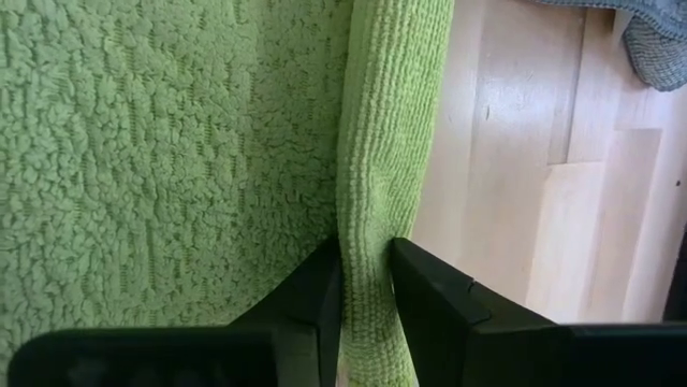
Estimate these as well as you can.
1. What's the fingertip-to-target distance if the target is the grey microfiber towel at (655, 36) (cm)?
14.2
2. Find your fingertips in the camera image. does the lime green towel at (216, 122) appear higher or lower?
higher
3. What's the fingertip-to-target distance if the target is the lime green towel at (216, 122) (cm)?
6.1
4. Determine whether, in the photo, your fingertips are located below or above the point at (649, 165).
below
